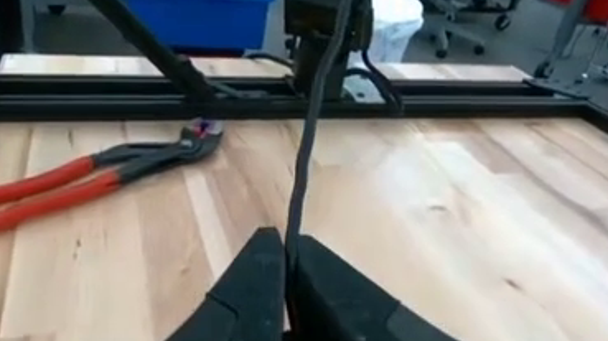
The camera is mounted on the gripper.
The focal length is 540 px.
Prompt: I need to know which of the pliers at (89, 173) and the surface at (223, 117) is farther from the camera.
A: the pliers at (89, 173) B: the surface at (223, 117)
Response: B

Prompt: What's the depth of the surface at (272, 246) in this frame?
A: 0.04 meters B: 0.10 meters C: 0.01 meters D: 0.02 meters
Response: B

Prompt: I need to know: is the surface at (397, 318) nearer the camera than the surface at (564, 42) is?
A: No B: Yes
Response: B

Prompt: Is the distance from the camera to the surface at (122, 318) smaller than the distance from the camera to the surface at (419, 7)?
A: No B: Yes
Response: B

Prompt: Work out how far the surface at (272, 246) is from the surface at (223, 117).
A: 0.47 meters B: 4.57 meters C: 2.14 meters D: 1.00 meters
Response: A

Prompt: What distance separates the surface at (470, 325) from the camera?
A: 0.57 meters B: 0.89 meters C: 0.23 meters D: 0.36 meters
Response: D

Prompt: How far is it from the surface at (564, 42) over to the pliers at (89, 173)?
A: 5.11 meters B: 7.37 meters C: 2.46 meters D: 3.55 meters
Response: D

